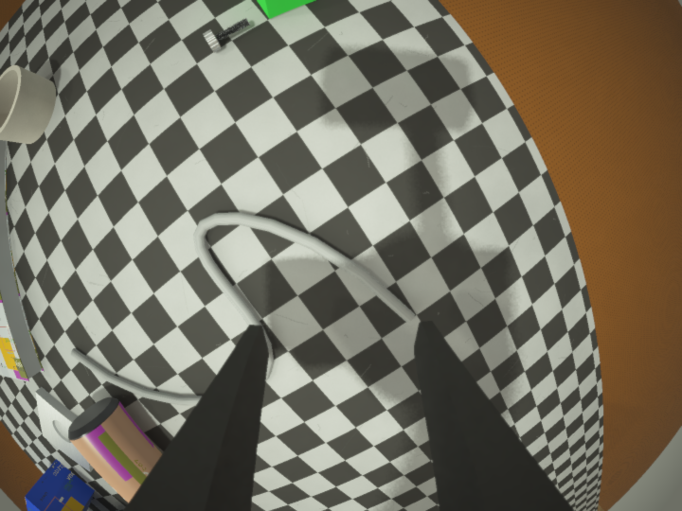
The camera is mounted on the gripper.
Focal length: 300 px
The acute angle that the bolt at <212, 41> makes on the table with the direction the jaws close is 29°.
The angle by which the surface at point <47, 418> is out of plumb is 89°.
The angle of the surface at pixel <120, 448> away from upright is 27°.
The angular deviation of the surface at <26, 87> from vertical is 0°.
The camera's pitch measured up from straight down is 10°.
